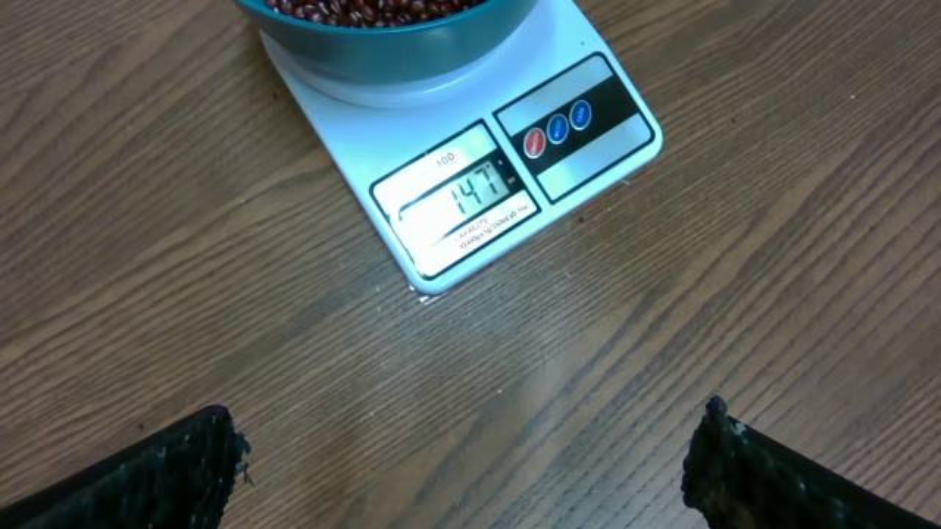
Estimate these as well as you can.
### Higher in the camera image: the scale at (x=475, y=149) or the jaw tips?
the scale at (x=475, y=149)

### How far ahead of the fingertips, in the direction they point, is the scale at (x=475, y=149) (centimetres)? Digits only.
16.9

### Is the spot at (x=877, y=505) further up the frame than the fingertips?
no

